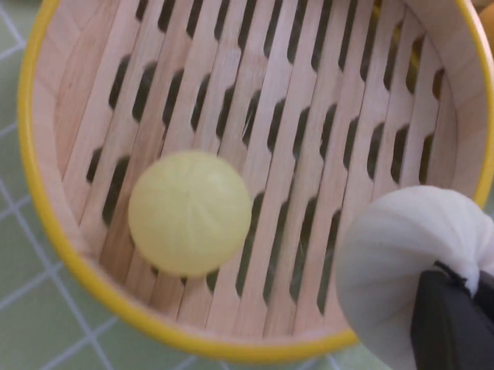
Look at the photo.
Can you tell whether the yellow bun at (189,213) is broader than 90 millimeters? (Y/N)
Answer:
N
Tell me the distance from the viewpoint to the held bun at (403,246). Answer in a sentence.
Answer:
It's 107 millimeters away.
